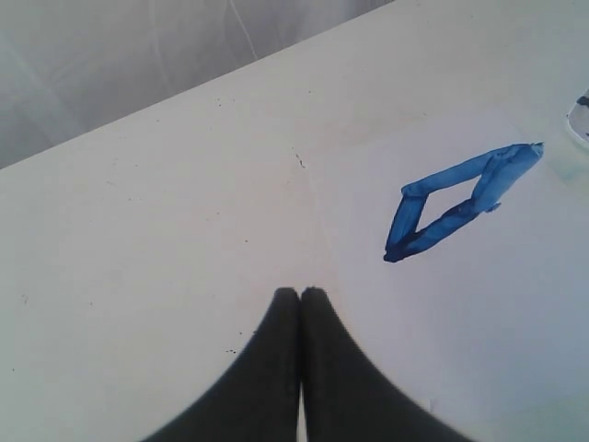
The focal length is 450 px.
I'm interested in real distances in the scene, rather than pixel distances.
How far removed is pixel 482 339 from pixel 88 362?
0.331 m

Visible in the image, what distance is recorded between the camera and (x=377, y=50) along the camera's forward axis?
0.642 m

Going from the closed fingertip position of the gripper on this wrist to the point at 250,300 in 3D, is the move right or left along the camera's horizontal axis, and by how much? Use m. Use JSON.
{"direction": "left", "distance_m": 0.040}

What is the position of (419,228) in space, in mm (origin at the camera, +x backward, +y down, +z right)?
(-410, 26, 114)

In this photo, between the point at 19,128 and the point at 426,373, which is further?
the point at 19,128

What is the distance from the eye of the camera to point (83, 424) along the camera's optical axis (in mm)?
368

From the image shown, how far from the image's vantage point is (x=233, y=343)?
1.247 feet

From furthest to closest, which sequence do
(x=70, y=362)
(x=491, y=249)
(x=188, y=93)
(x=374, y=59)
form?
(x=188, y=93) > (x=374, y=59) > (x=70, y=362) > (x=491, y=249)

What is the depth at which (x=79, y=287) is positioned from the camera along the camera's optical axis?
47.5 centimetres

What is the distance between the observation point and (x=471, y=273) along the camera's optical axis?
365 mm

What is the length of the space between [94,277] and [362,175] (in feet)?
0.986

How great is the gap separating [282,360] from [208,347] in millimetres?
324

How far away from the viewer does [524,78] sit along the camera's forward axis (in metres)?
0.514

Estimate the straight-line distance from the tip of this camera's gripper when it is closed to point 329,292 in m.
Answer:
0.275

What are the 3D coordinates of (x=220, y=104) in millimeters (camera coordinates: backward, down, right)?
(-653, -138, -105)

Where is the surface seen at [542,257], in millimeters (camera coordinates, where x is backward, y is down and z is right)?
(-358, 44, 195)

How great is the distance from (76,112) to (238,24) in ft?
0.973

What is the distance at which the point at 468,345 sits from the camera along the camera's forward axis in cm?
32.7

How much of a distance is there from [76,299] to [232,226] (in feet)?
0.567

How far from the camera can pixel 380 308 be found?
1.199 ft

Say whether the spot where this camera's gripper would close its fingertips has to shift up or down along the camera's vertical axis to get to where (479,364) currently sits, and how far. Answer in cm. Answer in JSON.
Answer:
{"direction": "down", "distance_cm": 8.1}

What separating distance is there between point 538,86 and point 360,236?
10.63 inches

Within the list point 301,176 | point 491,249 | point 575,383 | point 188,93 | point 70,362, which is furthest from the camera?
point 188,93

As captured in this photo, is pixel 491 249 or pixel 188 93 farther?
pixel 188 93

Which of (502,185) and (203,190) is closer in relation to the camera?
(502,185)

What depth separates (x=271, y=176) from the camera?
0.514 metres

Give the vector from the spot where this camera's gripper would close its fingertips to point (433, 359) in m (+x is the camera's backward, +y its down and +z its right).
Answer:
(-0.207, 0.082, 0.099)
